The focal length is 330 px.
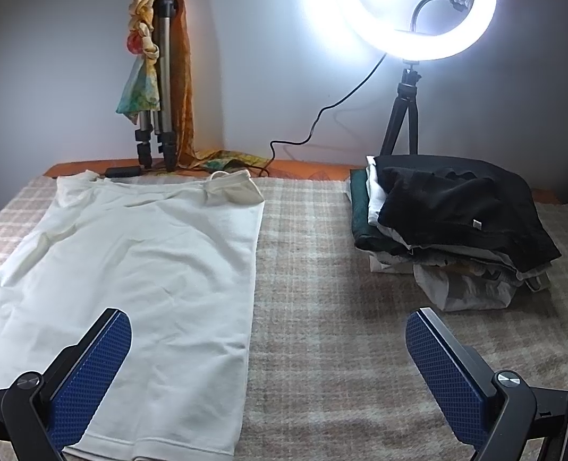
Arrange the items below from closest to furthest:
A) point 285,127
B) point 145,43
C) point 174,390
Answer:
point 174,390
point 145,43
point 285,127

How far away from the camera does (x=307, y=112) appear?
1.778 feet

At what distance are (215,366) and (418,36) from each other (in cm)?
49.9

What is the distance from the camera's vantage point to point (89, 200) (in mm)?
433

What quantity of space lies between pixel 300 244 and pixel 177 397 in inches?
9.28

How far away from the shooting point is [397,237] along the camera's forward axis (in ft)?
1.026

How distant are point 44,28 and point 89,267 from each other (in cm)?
50.1

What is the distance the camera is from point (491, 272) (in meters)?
0.322

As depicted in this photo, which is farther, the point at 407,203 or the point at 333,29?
the point at 333,29

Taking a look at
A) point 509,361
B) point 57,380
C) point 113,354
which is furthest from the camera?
point 509,361

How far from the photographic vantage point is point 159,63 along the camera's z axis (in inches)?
17.13

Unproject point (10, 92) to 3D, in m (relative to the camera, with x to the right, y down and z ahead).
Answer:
(-0.601, -0.299, 0.481)

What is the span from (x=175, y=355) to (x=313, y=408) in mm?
125

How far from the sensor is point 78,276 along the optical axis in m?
0.323

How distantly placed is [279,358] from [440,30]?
19.72 inches

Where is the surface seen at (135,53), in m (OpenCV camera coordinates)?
(-0.221, -0.265, 0.401)

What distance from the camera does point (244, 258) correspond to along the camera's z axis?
1.175ft

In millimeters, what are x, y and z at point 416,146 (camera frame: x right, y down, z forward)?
(217, -134, 491)

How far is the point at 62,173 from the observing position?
0.535 meters

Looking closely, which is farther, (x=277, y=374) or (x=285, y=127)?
(x=285, y=127)

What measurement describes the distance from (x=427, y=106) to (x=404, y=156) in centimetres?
19.1

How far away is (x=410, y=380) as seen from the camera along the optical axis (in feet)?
0.833

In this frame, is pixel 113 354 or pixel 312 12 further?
pixel 312 12
